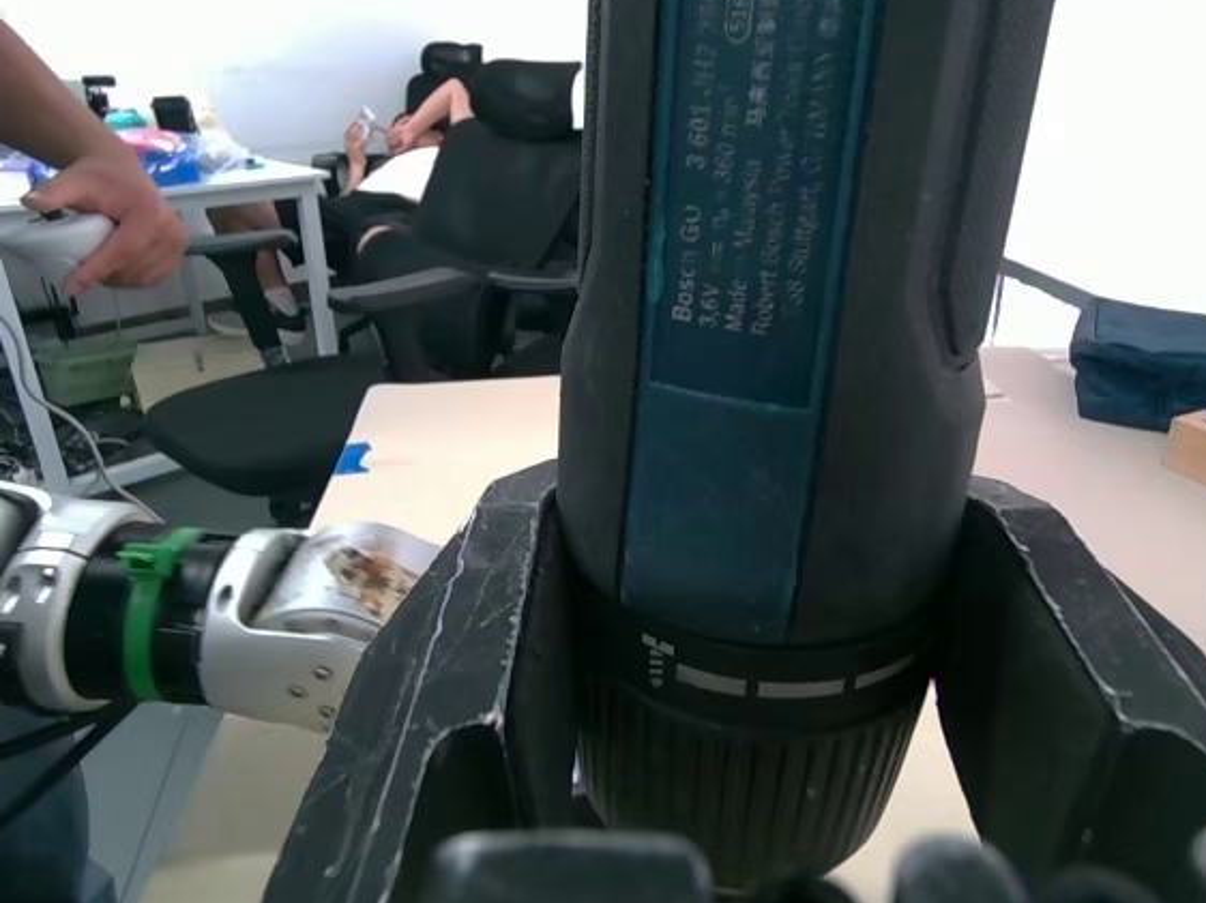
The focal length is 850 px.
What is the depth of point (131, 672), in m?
0.26
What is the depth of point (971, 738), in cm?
7.6
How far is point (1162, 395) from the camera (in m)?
0.58
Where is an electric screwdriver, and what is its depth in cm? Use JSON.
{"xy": [812, 76], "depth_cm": 5.7}
